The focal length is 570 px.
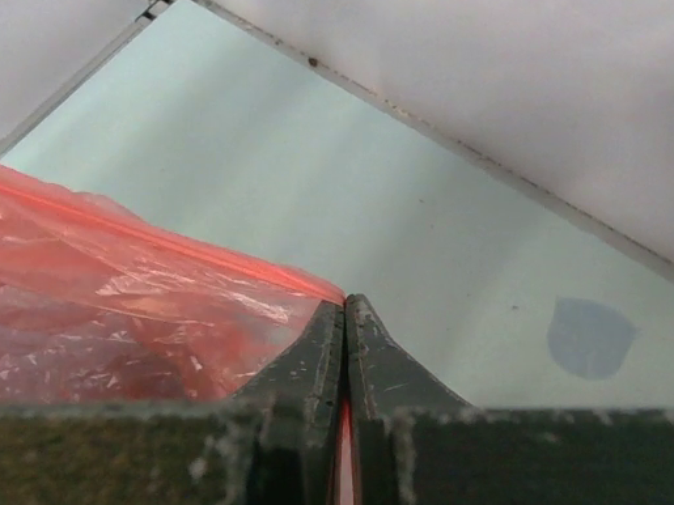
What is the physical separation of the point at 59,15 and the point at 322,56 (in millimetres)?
305

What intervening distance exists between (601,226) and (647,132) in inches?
4.57

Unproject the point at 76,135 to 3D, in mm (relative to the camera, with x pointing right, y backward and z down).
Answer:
(-267, -578, -120)

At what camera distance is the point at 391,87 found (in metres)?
0.511

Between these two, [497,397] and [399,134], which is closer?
[497,397]

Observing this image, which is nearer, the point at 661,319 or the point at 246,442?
the point at 246,442

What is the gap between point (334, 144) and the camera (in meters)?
0.518

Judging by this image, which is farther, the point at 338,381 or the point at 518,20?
the point at 518,20

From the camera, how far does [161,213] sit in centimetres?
52.2

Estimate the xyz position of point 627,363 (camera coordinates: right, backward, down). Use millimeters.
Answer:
(209, -402, 79)

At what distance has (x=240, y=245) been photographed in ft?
1.624

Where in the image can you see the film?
(49, 276)

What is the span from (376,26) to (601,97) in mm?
195

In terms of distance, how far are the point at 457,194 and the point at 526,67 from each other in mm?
130

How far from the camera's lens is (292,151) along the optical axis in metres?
0.523

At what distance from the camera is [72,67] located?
2.144 feet

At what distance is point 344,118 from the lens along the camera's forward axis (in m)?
0.527

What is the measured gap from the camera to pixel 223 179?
0.525 m
